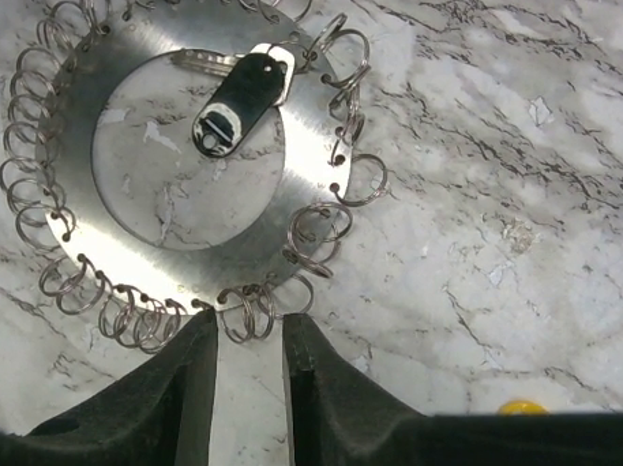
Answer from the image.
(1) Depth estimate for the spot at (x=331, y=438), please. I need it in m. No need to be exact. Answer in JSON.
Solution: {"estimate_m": 0.06}
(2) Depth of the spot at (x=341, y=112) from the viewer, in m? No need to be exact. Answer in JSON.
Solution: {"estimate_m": 0.22}
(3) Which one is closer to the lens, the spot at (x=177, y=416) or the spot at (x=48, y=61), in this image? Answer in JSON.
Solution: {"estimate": "spot at (x=177, y=416)"}
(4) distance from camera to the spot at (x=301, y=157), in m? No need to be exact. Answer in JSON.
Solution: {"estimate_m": 0.22}
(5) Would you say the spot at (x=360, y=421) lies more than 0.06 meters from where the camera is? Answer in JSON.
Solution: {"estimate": true}
